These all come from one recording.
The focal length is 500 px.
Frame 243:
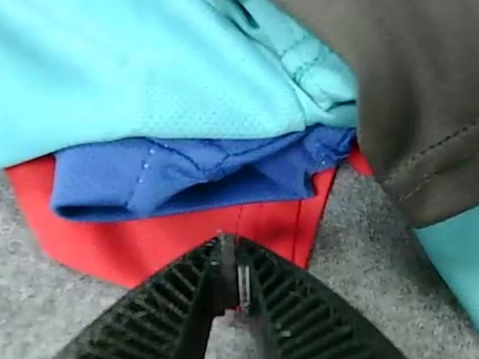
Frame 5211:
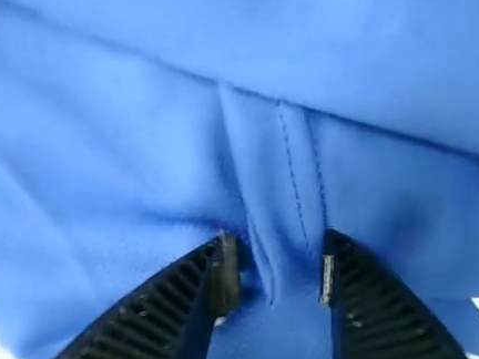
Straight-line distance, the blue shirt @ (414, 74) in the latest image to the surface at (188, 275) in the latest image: 2.7 inches.
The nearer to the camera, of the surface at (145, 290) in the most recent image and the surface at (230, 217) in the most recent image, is the surface at (145, 290) in the most recent image.
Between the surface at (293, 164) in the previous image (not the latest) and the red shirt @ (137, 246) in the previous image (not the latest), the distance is 2.0 inches.
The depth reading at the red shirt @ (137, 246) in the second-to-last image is 5.9 inches.
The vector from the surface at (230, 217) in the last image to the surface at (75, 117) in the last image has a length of 1.8 inches.
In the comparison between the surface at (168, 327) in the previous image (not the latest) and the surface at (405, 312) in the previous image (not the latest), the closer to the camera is the surface at (168, 327) in the previous image (not the latest).
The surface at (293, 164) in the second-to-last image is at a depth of 5.7 inches.
